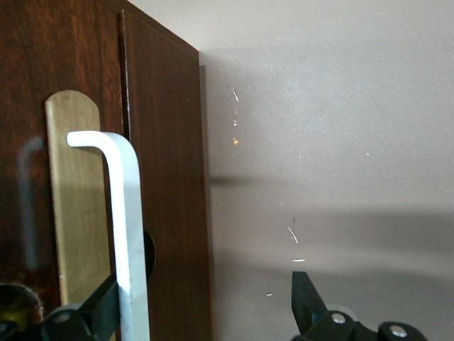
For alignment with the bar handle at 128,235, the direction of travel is left.
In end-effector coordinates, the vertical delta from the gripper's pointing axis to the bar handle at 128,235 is 3.6 cm up.
